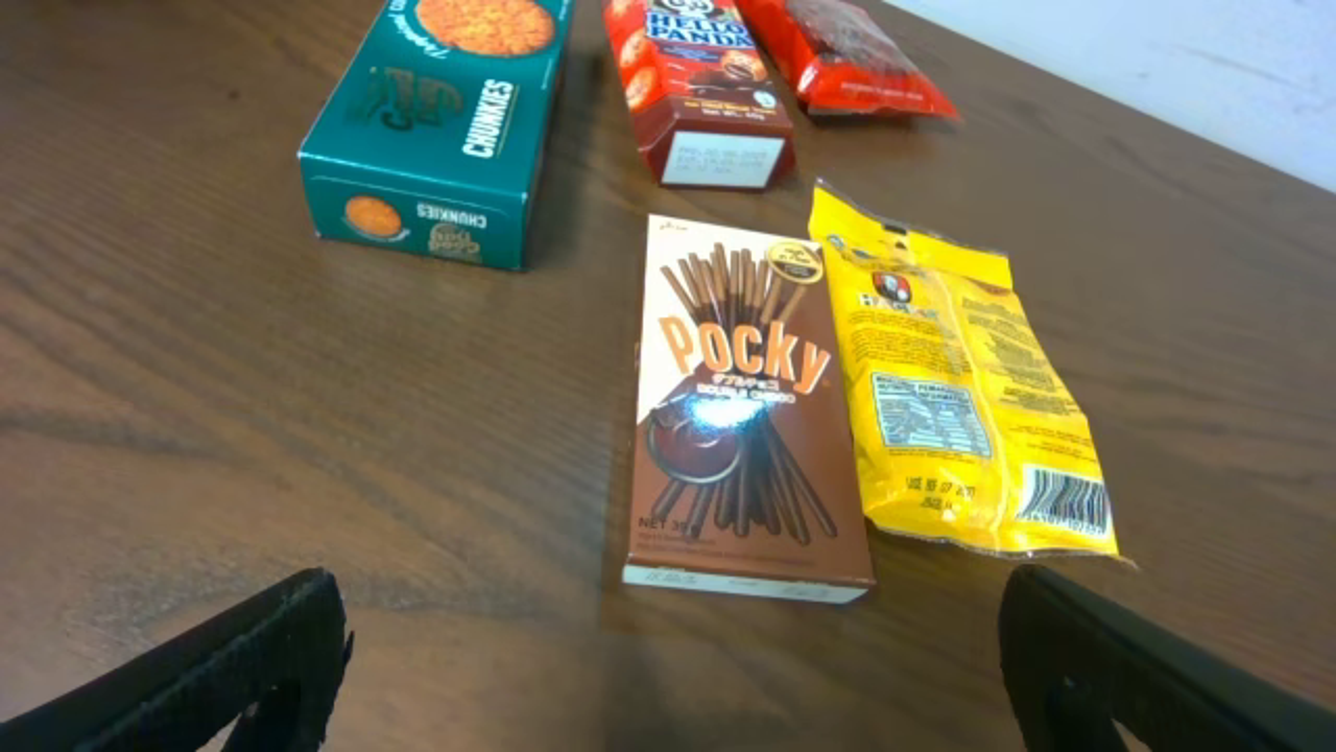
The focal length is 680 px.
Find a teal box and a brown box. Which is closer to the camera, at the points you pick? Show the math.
Teal box: pixel (420, 157), depth ≈ 24.0 cm
Brown box: pixel (744, 483), depth ≈ 21.5 cm
Comparison: 21.5 < 24.0
Answer: brown box
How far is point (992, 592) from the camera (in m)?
0.237
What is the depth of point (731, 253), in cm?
27.3
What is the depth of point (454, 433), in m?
0.226
